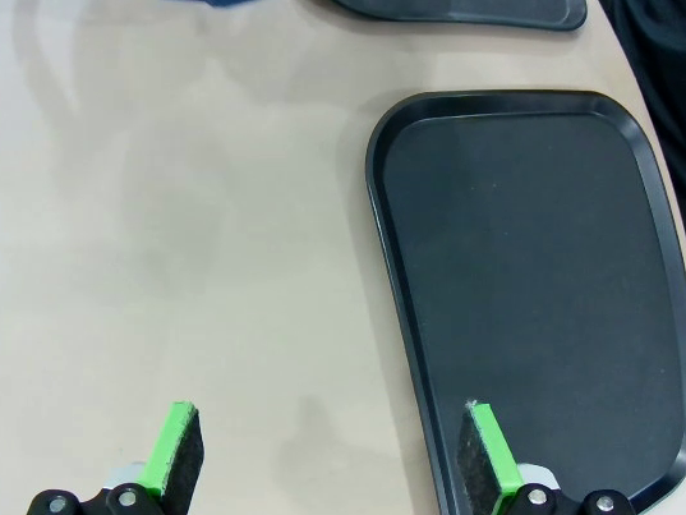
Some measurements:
Query: Estimate the camera's range to the surface at (426, 417). No need to be exact.
Result: 25 cm
Query: Estimate the camera's range to the surface at (413, 345). No need to be exact.
Result: 26 cm
Query: Estimate the camera's range to the surface at (139, 375). No need to be exact.
Result: 24 cm
Query: Estimate the camera's range to the surface at (274, 304). No need to be exact.
Result: 26 cm
Query: Estimate the camera's range to the surface at (644, 24). No need to be exact.
Result: 36 cm
